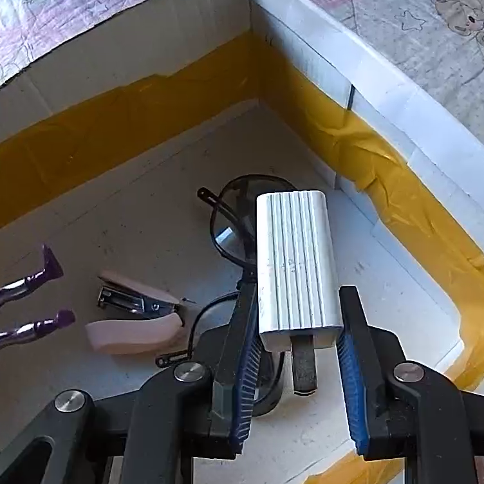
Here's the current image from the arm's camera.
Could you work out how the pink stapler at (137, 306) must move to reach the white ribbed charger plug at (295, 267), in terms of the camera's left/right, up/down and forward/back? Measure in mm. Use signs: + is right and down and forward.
(89, -43, -97)

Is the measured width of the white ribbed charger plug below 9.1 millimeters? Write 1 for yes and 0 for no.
0

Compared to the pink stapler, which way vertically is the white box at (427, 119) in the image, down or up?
up

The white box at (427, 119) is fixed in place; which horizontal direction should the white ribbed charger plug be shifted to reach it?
right

